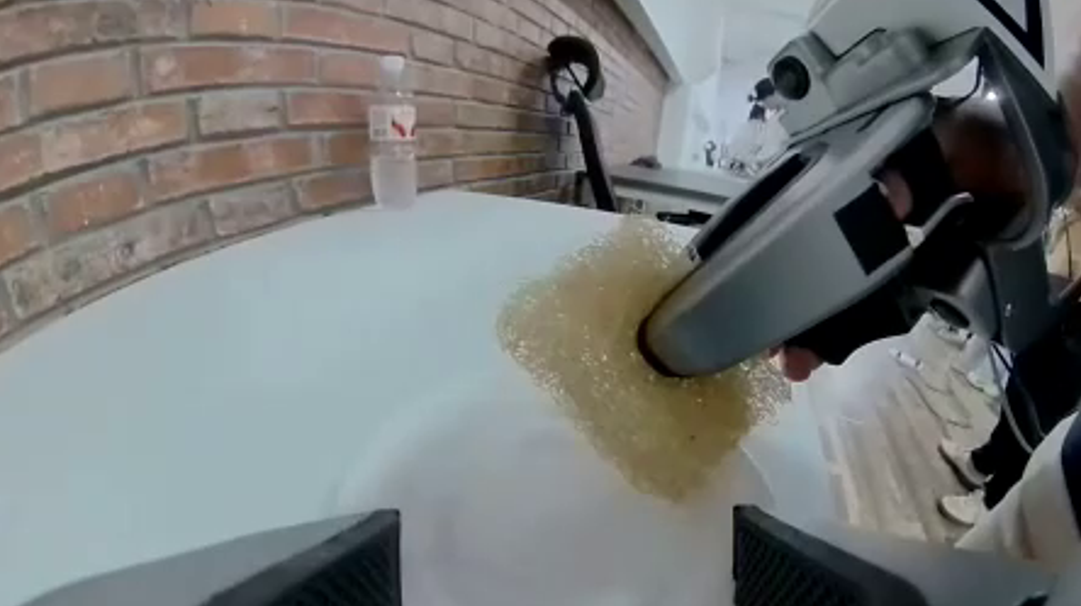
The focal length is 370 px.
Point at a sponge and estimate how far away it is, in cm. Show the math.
Position in the image: (570, 322)
Edge pixels: (560, 261), (732, 450)
Size in the image = sqrt((732 - 560)**2 + (450 - 261)**2) = 256 px
True size ~ 8.8 cm
Distance = focal length * true size / size in the image = 370 * 8.8 / 256 = 12.7 cm
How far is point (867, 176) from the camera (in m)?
0.09
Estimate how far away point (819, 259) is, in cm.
10.0
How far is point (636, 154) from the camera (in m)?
2.13
